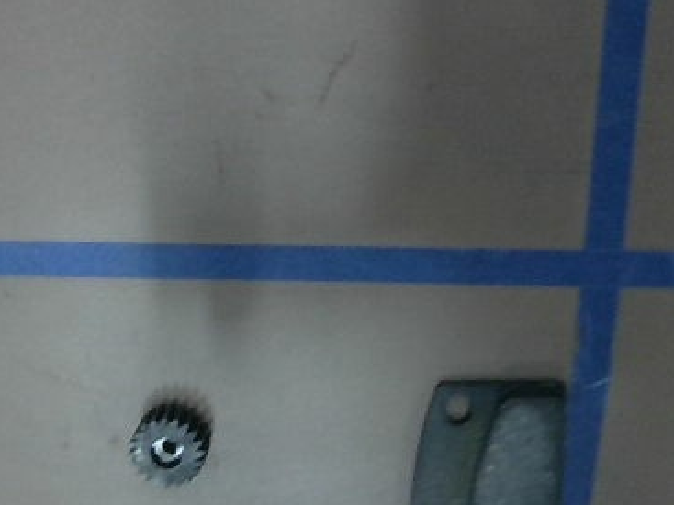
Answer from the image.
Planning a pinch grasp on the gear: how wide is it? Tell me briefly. Maybe 2.3 cm.
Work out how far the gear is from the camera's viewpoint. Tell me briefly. About 25.6 cm.
